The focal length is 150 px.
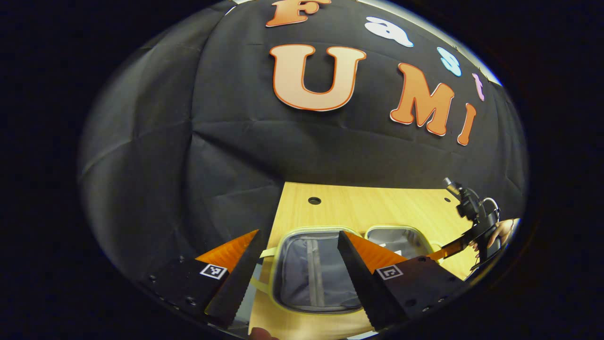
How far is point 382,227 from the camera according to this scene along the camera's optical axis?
0.37m

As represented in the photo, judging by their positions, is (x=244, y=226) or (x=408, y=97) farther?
(x=244, y=226)

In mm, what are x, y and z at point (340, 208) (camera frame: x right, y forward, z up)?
(152, 554, -152)

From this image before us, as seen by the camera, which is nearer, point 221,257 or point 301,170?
point 221,257

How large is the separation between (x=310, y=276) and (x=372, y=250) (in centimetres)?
25.4

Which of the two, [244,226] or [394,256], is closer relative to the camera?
[394,256]

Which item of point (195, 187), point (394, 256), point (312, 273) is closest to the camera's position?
point (394, 256)

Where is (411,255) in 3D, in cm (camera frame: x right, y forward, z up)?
(34.2, 30.3, -28.9)

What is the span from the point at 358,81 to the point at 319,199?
1.728 feet

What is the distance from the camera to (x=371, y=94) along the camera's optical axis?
42.1 cm

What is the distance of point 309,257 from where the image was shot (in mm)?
322

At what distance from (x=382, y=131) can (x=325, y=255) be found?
1.716 feet

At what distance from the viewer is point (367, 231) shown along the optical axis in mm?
374

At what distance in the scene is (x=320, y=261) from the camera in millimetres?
311

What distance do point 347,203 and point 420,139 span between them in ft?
1.53

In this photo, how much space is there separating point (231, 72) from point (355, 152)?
0.58 meters

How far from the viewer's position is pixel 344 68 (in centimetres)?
36.0

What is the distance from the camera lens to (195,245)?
53.8 cm

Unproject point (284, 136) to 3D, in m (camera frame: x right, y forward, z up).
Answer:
(-0.060, 0.530, 0.152)

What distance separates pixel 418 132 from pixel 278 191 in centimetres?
70.3

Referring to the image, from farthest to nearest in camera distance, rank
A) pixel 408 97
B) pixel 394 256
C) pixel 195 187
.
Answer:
pixel 195 187, pixel 408 97, pixel 394 256

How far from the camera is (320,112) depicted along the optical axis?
470 mm

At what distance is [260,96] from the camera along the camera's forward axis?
42.8 cm
